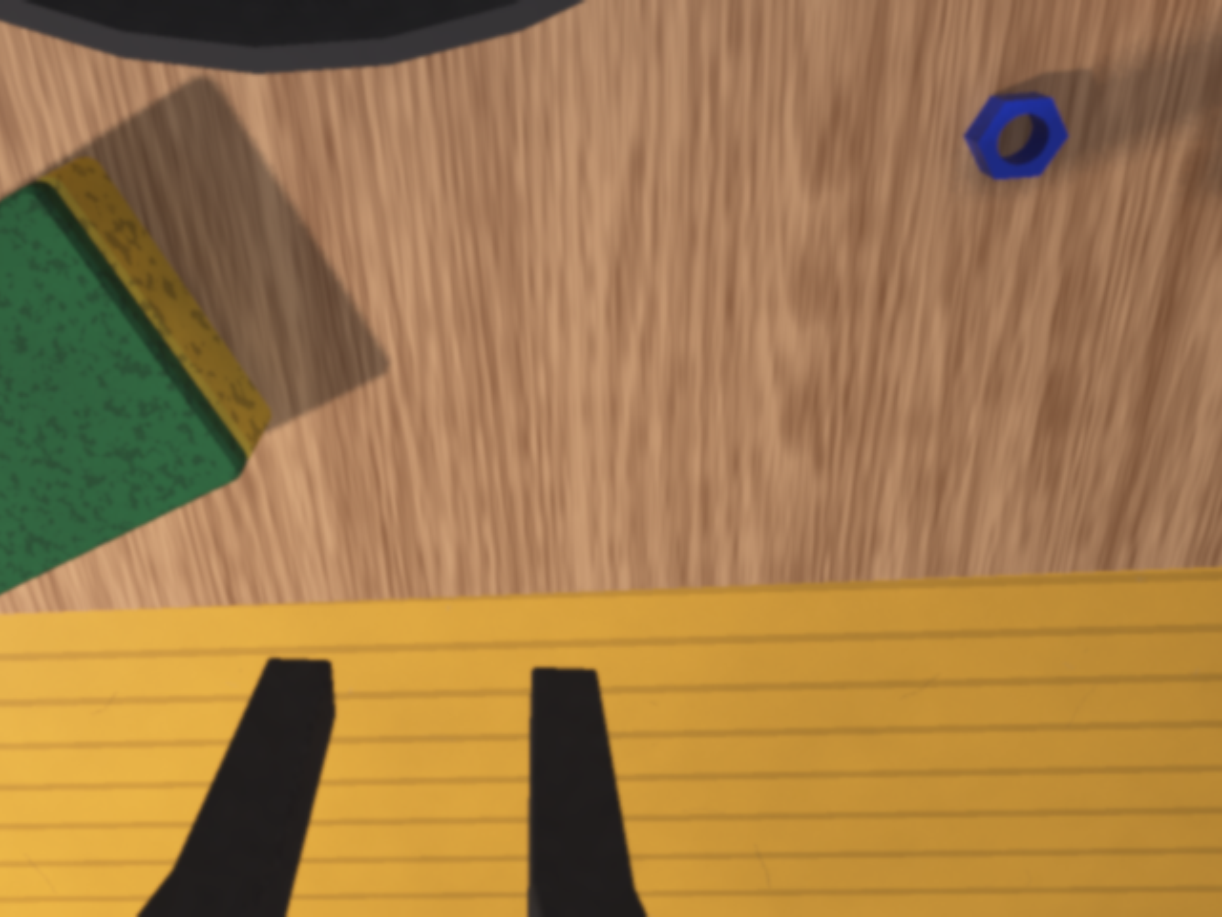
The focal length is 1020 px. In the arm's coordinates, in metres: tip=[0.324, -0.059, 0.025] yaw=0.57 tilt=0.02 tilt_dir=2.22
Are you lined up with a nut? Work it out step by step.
Nut: at (1037, 144)
Spot straight below the gripper: (474, 388)
Offset right in the image ≈ 0.096 m
Offset up in the image ≈ 0.050 m
Image right, in the arm's axes = (cos(yaw), sin(yaw)) = (cos(0.57), sin(0.57)) = (0.842, 0.540)
Image up, in the arm's axes = (-sin(yaw), cos(yaw)) = (-0.540, 0.842)
Move = offset right × image right + offset up × image up = 0.096 × (0.842, 0.540) + 0.050 × (-0.540, 0.842) = (0.054, 0.094) m
New position = tip + move = (0.324, -0.059) + (0.054, 0.094) = (0.378, 0.035) m
Distance to move = √(0.054² + 0.094²) = 0.108 m
Lined up (within 0.02 m)? 0.108 ≥ 0.02, so no
